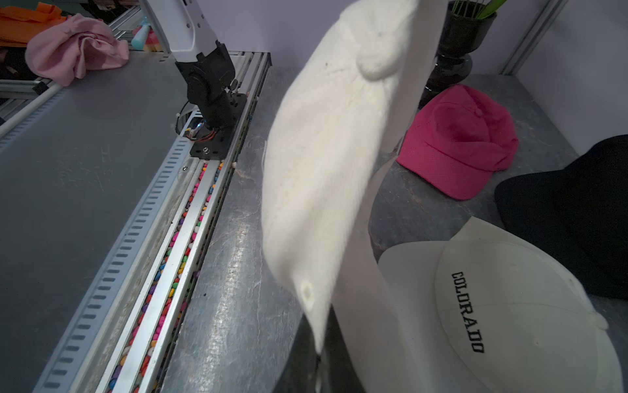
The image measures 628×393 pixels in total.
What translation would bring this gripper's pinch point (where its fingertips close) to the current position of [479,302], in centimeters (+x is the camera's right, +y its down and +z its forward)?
(17.7, 6.1, 14.2)

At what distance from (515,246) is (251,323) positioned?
334 millimetres

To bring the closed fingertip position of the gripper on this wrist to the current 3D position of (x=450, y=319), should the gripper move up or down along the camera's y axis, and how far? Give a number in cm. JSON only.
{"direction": "down", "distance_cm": 8.9}

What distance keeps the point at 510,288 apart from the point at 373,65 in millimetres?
273

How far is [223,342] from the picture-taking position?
0.277 m

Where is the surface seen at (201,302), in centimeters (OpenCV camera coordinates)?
(-15.6, 14.2, 30.1)

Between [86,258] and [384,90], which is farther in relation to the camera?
[86,258]

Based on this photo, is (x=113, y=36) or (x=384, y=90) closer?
(x=384, y=90)

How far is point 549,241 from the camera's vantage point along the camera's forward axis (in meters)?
0.316

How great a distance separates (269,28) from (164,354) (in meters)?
0.724

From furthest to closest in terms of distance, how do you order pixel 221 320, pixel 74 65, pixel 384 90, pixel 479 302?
pixel 74 65 > pixel 221 320 > pixel 479 302 > pixel 384 90

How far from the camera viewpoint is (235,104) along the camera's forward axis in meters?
0.529

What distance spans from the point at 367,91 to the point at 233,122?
470 mm

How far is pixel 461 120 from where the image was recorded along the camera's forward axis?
43.9 centimetres

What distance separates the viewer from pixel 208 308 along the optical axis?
29.8 centimetres

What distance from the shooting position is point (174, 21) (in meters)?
0.316

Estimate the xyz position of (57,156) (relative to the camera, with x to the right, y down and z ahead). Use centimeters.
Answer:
(-51.9, -6.4, 44.1)

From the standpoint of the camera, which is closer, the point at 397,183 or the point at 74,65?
the point at 397,183

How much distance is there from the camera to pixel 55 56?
0.527 meters

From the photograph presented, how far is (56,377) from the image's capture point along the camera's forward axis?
258 mm

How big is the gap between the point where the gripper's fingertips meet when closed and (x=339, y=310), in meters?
0.012

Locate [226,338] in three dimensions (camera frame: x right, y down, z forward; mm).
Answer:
(-114, 174, 279)

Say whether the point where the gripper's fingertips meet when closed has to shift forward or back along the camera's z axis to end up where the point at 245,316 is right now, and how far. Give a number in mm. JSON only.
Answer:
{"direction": "forward", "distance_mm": 198}

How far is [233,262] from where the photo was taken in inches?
13.07

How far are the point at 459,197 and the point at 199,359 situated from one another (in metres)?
0.453

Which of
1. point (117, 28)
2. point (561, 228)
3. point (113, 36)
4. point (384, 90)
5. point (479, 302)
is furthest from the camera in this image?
point (117, 28)

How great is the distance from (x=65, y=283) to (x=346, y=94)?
462mm
